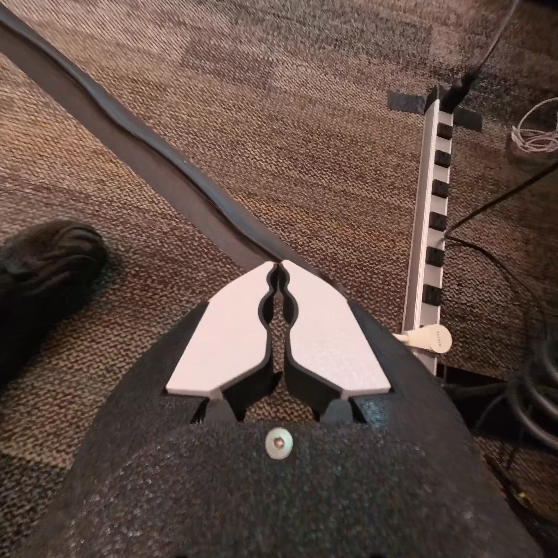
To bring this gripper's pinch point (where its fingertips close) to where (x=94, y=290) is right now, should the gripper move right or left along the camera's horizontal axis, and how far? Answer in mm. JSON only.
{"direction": "left", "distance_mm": 271}

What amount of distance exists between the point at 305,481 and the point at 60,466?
1.374 feet

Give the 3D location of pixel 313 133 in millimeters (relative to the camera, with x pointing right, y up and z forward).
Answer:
(65, 279, 448)

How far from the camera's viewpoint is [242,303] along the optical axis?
95 millimetres

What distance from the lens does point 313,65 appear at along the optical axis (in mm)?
488

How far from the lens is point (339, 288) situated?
37.4 cm

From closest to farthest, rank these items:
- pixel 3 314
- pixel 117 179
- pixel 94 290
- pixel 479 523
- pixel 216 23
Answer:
pixel 479 523
pixel 3 314
pixel 94 290
pixel 117 179
pixel 216 23

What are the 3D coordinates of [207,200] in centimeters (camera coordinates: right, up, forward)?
(-11.9, 13.2, 39.1)

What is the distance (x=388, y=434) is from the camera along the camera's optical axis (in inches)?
2.02

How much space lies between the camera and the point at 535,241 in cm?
43.3

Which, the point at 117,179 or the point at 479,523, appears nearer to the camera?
the point at 479,523

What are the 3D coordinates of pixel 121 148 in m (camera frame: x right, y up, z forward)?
(-0.271, 0.224, 0.403)

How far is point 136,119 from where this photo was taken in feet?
1.374

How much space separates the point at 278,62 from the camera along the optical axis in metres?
0.482

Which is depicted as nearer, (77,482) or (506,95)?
(77,482)

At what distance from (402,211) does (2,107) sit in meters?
0.720

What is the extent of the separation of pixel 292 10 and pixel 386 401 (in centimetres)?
78.0

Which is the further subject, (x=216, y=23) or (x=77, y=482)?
(x=216, y=23)

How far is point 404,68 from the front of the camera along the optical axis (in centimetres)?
51.0

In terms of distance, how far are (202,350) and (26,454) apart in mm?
411

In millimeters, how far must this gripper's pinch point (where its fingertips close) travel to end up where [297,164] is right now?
350

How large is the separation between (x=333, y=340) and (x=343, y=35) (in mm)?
720

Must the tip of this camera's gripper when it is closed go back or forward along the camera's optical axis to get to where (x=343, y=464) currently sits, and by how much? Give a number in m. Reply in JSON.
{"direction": "back", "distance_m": 0.098}

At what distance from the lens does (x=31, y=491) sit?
28.3cm

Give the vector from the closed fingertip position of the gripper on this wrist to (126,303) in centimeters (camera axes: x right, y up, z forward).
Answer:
(-22.4, -4.5, 20.0)

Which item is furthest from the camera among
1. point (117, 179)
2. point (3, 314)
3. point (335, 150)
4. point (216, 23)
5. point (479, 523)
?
point (216, 23)

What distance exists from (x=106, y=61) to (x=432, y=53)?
685mm
